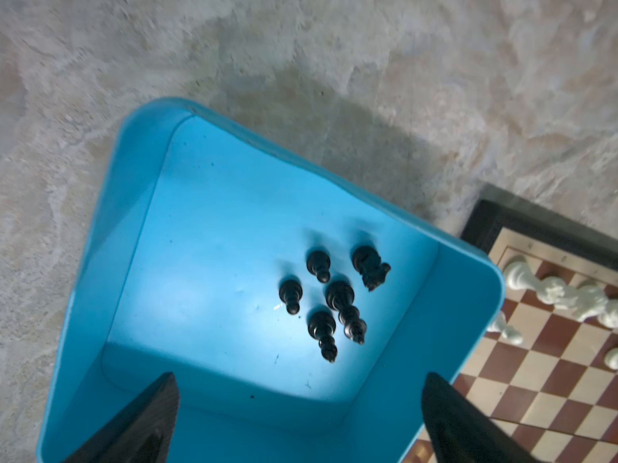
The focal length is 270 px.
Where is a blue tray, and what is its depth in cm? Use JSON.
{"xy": [216, 209], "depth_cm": 16.1}
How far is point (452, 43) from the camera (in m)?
0.15
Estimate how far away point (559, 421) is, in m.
0.23
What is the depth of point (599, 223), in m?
0.20
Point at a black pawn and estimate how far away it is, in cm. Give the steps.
Location: (322, 325)
Edge pixels: (321, 311), (323, 356)
Apparent span = sqrt((323 - 321)**2 + (356 - 311)**2) = 45 px
Actual span ~ 3.0 cm
Distance from the camera = focal length * actual span / apparent span = 270 * 3.0 / 45 = 18.0 cm
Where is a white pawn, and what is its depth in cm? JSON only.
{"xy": [520, 278], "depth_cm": 17.2}
